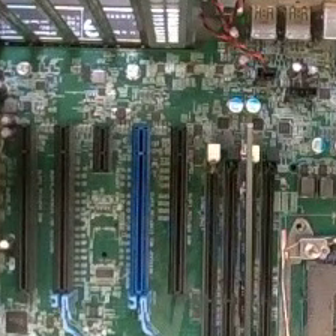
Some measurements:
Q1. Give the depth of the surface at (3, 323) relative to the camera. I need it in centimeters. No need to be exact. Don't use digits.
A1. thirty-two centimetres

Q2. Depth to the surface at (111, 20), please. I need it in centimeters. No need to be exact. Don't use digits.
A2. twenty-seven centimetres

Q3. Are the camera and the surface at (335, 267) separated by more than 40 centimetres? Yes or no?
A3. no

Q4. How far does the camera sit from the surface at (309, 35) (centimeters)? No need to be exact. Don't use digits.
A4. thirty-one centimetres

Q5. Compute the depth of the surface at (278, 30) in camera coordinates. I need it in centimeters. No need to be exact. Don't use digits.
A5. thirty-two centimetres

Q6. Work out how far the surface at (231, 105) is from the surface at (278, 30). I need it in centimeters. No need to be exact. Don't use digits.
A6. five centimetres

Q7. what's the real distance the surface at (111, 20) to the surface at (3, 323)
I need it in centimeters. No need to be exact. Don't use digits.
A7. seventeen centimetres

